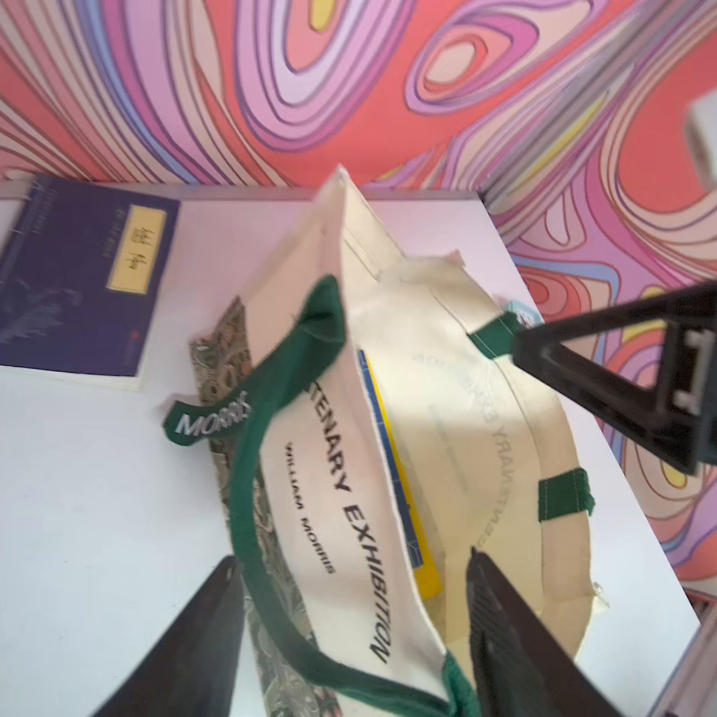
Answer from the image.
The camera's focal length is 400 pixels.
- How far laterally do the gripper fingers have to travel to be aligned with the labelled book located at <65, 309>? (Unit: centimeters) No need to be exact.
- 24 cm to the left, approximately.
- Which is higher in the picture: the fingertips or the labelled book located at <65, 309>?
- The labelled book located at <65, 309> is higher in the picture.
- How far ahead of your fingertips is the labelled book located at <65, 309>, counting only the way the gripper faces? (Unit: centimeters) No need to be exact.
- 26 cm along the approach axis.
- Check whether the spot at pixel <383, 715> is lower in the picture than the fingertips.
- Yes.
